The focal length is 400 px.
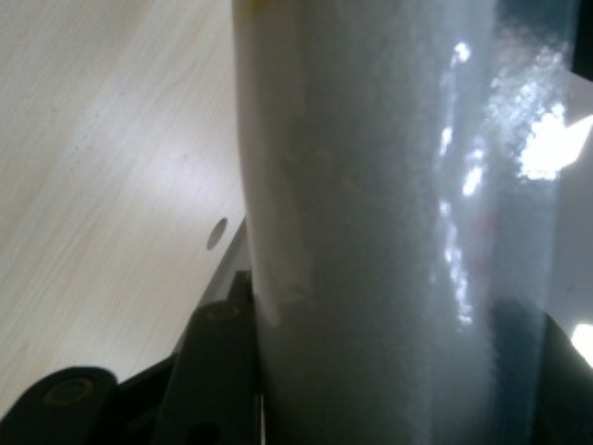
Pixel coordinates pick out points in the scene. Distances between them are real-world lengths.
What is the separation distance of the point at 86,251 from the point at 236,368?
26.6 cm

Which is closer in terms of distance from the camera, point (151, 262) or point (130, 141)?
point (130, 141)

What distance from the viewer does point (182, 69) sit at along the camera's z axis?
0.299 meters

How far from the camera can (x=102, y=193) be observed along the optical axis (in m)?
0.279

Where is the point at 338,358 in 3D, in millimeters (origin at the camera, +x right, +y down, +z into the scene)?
(6, 21, 62)

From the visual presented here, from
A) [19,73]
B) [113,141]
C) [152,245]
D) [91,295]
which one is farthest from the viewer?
[152,245]

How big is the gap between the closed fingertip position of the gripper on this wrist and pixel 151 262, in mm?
329

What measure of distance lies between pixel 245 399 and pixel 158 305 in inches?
17.63

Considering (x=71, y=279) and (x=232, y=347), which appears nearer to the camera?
(x=232, y=347)

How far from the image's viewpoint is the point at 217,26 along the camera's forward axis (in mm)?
315

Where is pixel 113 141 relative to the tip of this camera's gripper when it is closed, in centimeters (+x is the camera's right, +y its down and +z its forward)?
(-13.1, -5.9, 15.2)

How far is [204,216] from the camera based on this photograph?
0.481m

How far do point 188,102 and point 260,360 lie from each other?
0.967 feet

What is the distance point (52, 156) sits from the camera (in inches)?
8.73

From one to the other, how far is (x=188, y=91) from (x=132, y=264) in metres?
0.161

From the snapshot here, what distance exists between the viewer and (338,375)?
62 mm

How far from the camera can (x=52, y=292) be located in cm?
27.7

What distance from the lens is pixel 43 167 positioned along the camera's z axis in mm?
219

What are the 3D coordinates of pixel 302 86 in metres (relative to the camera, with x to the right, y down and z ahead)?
(0.001, -0.018, 0.054)

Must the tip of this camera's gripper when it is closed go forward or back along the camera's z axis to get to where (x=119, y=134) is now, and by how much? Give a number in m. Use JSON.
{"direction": "forward", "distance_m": 0.154}

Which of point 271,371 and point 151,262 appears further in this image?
point 151,262

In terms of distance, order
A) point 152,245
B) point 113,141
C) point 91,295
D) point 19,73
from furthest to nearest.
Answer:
1. point 152,245
2. point 91,295
3. point 113,141
4. point 19,73

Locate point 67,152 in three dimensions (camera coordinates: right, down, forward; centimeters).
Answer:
(-12.9, -3.9, 23.0)

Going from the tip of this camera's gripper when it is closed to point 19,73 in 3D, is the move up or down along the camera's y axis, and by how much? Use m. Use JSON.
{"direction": "up", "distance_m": 0.073}

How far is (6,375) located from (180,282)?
245mm

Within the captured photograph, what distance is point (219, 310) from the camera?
0.271ft

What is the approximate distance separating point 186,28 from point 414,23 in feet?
0.884
